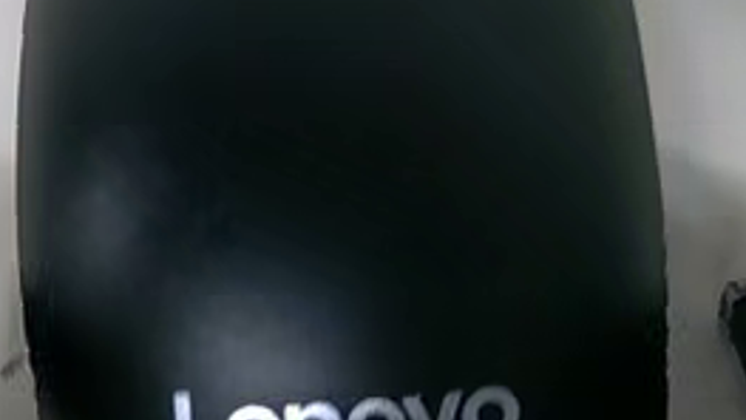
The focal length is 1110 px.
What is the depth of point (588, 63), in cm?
9.3
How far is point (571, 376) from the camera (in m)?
0.083
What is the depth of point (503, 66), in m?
0.091
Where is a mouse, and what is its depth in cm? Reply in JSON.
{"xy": [338, 211], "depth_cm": 8.5}
